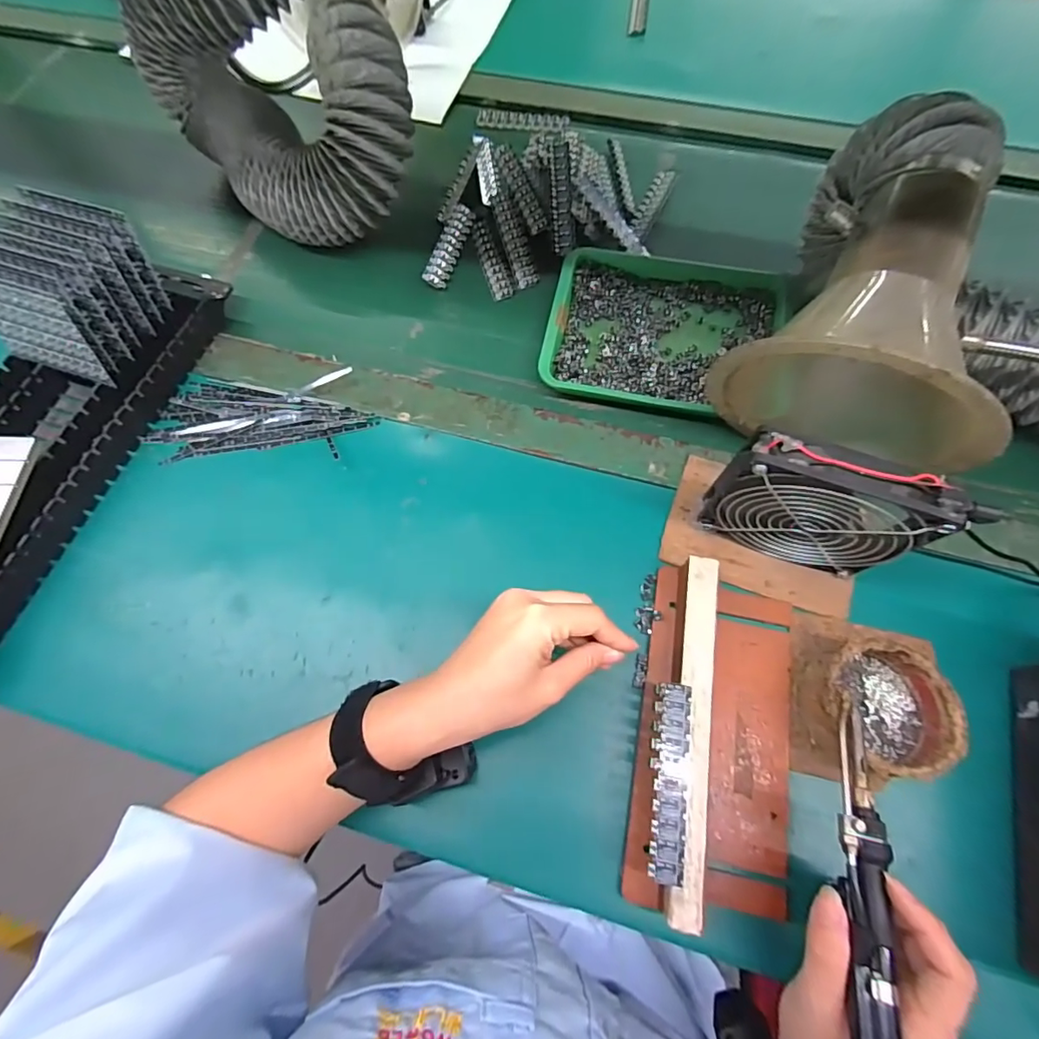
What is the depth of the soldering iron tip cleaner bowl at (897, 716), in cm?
33.4
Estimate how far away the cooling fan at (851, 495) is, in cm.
34.3
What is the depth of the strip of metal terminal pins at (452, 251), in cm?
52.9
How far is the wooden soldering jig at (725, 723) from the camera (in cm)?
33.5
